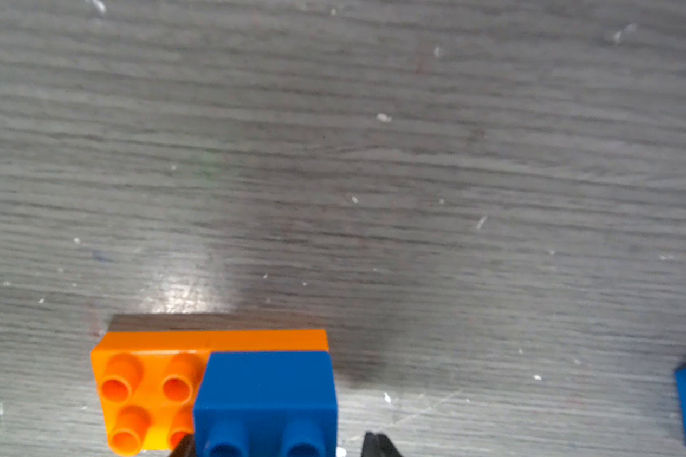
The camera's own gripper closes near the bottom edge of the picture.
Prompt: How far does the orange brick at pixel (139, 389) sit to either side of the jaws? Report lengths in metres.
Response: Left 0.044m

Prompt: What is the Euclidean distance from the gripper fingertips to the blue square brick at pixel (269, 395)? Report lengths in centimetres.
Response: Approx. 2.4cm

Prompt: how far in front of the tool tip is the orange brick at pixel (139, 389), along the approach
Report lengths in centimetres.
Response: Approx. 0.9cm

